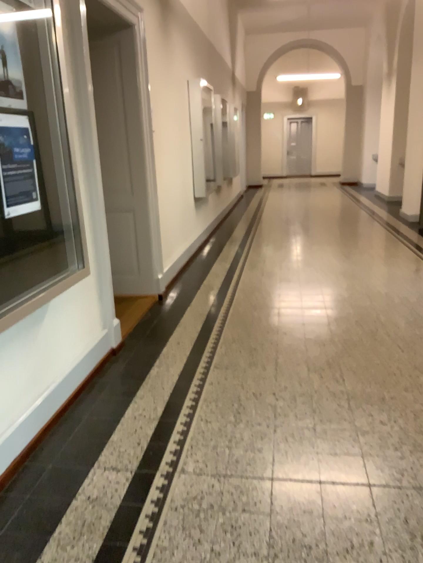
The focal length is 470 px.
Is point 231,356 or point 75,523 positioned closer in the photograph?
point 75,523

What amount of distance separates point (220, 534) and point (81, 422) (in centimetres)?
106

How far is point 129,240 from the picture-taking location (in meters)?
4.36

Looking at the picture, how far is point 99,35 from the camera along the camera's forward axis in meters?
3.87

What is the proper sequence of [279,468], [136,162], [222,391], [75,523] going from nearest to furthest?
[75,523] → [279,468] → [222,391] → [136,162]

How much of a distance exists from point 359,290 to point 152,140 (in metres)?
2.38

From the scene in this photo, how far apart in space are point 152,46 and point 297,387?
339 centimetres

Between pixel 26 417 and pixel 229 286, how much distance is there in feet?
9.46

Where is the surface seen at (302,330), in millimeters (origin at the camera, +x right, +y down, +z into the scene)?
(688, 386, 3646)

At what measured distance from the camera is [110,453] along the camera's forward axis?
2.24 metres

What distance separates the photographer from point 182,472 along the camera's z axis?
82.0 inches

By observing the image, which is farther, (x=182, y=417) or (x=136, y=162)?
(x=136, y=162)

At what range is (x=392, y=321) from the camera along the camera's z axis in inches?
147

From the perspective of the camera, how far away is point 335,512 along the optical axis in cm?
183

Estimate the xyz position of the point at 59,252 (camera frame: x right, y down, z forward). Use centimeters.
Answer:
(-78, -14, 243)

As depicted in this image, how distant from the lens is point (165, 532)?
1.76m

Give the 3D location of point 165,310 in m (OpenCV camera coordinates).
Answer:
(-0.42, 0.27, 4.24)

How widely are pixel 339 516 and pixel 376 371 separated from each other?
1298 mm

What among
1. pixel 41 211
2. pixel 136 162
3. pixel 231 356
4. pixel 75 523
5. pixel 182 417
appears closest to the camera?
pixel 75 523

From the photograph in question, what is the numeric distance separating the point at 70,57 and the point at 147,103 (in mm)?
1604

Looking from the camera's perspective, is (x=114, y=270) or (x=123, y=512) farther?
(x=114, y=270)

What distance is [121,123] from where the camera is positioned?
13.4 ft

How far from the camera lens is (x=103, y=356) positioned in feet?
10.4
